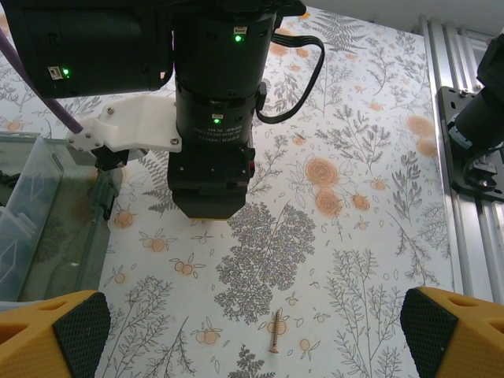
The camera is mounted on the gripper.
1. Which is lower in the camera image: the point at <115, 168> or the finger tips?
The finger tips are lower in the camera image.
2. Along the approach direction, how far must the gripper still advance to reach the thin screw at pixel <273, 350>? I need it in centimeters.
Along the tool axis, the thin screw at pixel <273, 350> sits beyond the tool tip by 10.4 centimeters.
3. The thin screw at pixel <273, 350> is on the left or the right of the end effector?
The side of the gripper that the thin screw at pixel <273, 350> is on is the right.
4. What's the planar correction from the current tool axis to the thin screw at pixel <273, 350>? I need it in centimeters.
In the gripper's frame, pointing the fingers straight at the thin screw at pixel <273, 350> calls for a shift of 1.8 centimeters right and 15.7 centimeters down.
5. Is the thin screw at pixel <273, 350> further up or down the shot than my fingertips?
The thin screw at pixel <273, 350> is further down in the shot.
